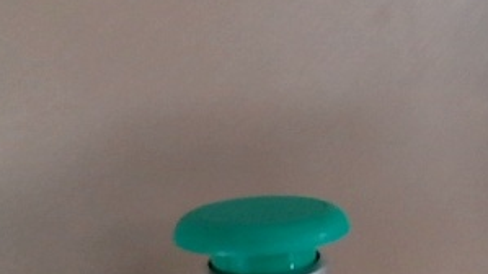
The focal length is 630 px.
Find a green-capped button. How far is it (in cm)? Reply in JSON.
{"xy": [257, 238], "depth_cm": 13.2}
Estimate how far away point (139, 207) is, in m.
0.313
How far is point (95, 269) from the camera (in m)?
0.318
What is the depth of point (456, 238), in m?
0.319
